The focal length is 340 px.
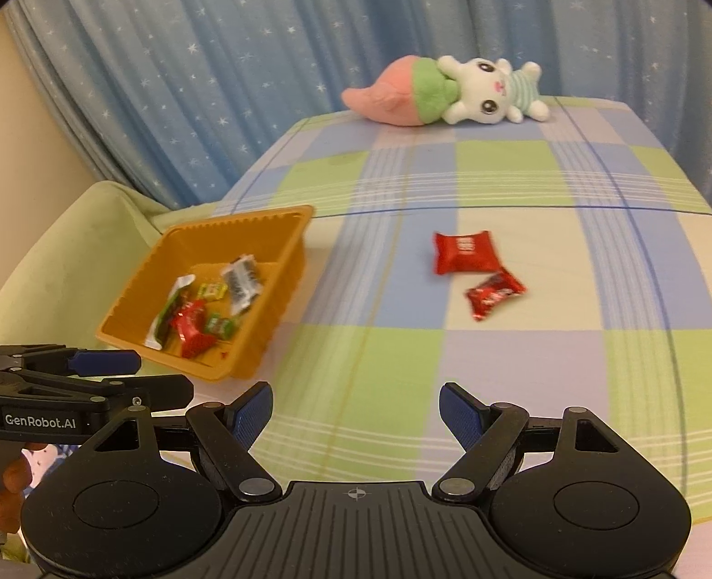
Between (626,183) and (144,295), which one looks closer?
(626,183)

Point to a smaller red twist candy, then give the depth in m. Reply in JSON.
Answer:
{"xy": [494, 293], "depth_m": 0.285}

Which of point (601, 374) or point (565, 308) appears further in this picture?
point (565, 308)

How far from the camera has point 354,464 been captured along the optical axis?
237mm

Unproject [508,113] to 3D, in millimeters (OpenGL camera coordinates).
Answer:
(264, 309, -493)

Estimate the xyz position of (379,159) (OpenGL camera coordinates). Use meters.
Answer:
(0.038, 0.211, -0.525)

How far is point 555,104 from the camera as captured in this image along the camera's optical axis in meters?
0.522

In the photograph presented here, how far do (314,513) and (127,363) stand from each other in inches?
8.84

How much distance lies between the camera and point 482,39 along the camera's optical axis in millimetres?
553

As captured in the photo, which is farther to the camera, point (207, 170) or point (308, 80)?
point (207, 170)

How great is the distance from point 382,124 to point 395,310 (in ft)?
1.517

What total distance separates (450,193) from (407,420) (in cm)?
29.1

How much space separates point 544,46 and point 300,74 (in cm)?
60.3

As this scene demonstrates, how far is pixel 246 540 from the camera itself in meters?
0.040

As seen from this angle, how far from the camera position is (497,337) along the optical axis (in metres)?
0.270

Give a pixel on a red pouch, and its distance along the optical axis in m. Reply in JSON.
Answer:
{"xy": [464, 259], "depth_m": 0.314}

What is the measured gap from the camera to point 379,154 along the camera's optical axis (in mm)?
536

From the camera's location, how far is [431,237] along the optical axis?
0.374 meters

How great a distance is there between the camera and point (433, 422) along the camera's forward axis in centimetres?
24.1

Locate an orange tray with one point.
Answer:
(283, 282)
